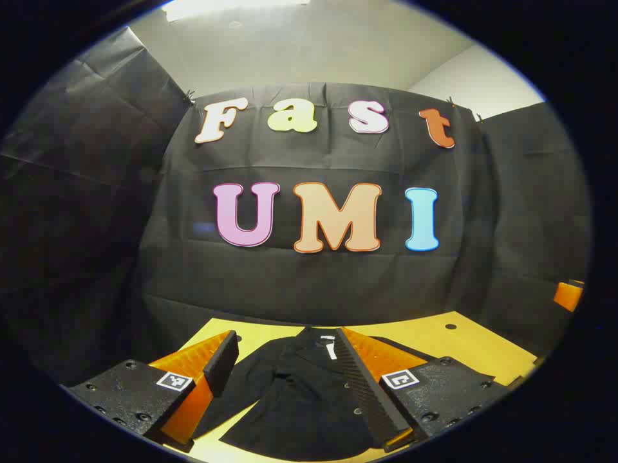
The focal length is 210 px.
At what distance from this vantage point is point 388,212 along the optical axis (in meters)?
0.762

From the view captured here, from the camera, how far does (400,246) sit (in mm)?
750

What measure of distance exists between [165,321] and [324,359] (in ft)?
2.516

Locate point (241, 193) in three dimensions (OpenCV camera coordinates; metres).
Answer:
(-0.272, -0.176, 0.787)

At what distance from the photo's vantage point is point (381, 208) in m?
0.765

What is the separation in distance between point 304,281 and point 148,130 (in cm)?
104.2

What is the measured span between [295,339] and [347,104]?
1.113 meters

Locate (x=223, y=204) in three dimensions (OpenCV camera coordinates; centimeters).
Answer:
(-35.3, -12.7, 78.4)

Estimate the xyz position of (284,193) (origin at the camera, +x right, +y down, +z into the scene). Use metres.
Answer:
(-0.095, -0.170, 0.779)

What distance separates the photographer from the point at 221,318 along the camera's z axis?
0.742m

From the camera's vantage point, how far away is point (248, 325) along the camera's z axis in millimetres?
629

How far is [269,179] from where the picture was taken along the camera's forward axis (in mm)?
783

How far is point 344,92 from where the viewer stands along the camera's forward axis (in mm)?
782

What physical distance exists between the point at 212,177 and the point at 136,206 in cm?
37.8

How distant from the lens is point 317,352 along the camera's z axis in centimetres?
48.5

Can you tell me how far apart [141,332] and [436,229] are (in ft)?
4.564

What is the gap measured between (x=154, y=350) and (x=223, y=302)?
1.812ft

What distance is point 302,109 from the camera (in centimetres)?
79.3
